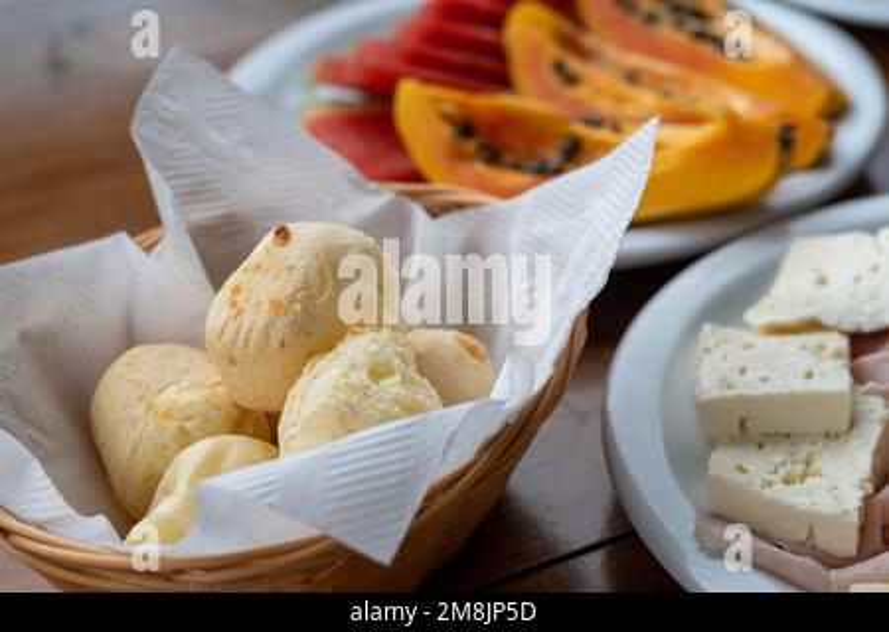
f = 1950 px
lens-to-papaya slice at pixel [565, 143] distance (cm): 80.5
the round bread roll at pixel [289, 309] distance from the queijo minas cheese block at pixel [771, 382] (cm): 15.9
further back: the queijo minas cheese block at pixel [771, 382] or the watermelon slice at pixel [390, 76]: watermelon slice
